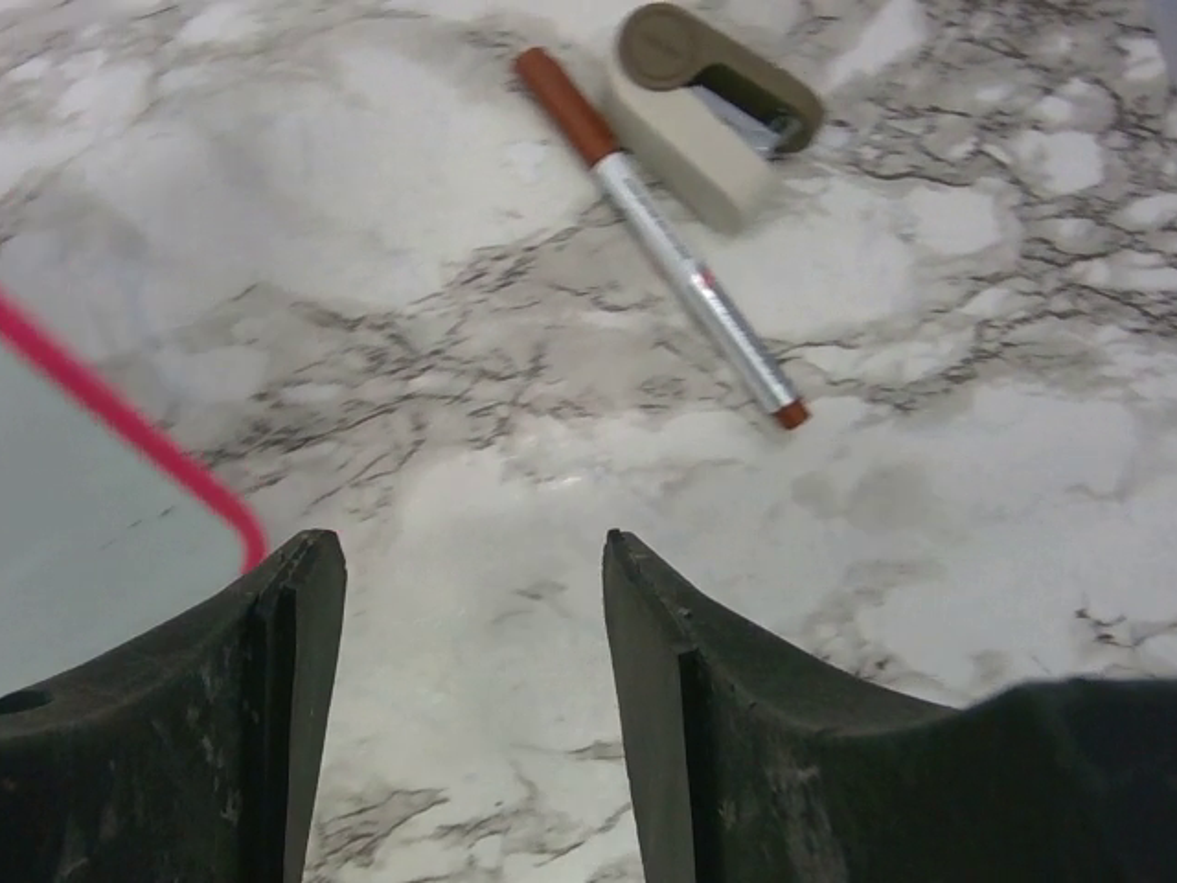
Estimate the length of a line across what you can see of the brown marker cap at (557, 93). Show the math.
Actual size ≈ 4.1 cm
Edges: (524, 51), (606, 155)
Size in pixels = sqrt((606 - 524)^2 + (155 - 51)^2) = 132 px
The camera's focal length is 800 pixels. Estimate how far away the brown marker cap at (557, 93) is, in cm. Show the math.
Distance = focal length * actual size / size in pixels = 800 * 4.1 / 132 = 24.8 cm
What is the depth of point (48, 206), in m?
0.245
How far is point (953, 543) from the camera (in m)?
0.246
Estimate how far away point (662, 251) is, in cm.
24.1
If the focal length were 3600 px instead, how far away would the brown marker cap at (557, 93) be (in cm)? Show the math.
Distance = focal length * actual size / size in pixels = 3600 * 4.1 / 132 = 111.8 cm
